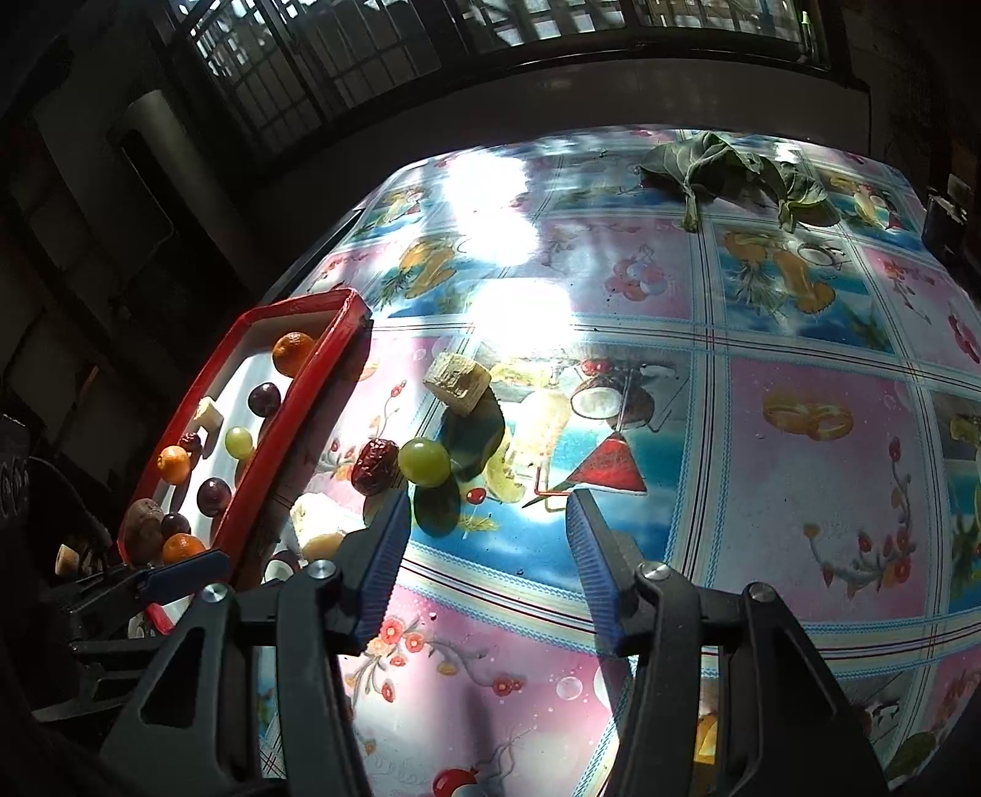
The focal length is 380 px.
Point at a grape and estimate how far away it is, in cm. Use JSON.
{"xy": [425, 461], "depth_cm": 16.9}
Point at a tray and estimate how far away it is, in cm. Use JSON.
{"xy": [268, 458], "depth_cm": 20.4}
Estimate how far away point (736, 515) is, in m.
0.122
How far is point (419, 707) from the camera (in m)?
0.116
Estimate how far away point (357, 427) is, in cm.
22.5
